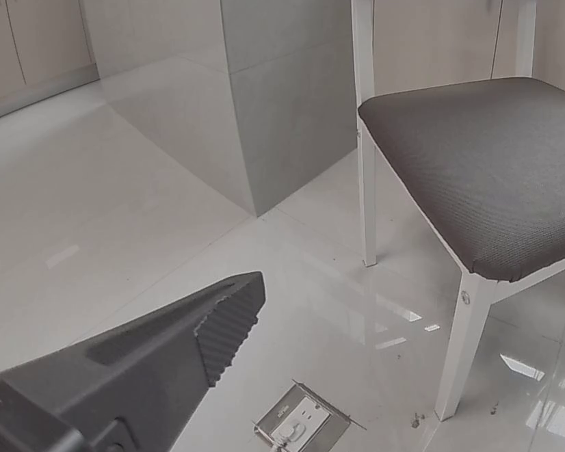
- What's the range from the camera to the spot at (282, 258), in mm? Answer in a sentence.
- The distance from the camera to the spot at (282, 258) is 895 mm.
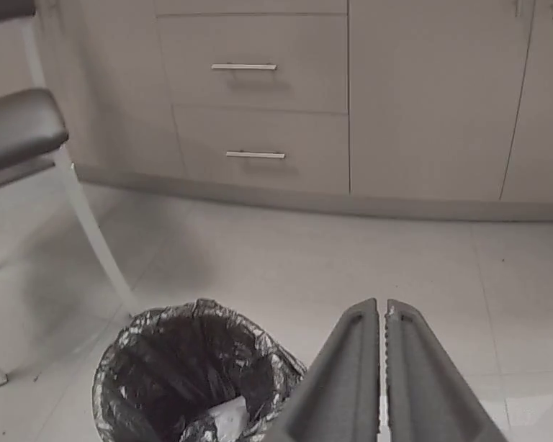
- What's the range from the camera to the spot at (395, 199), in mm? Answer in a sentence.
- The distance from the camera to the spot at (395, 199) is 963 mm.
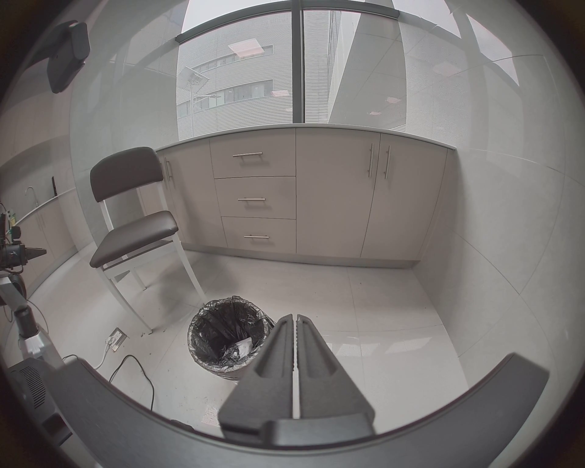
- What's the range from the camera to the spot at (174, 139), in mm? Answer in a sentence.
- The distance from the camera to the spot at (174, 139) is 1163 mm.
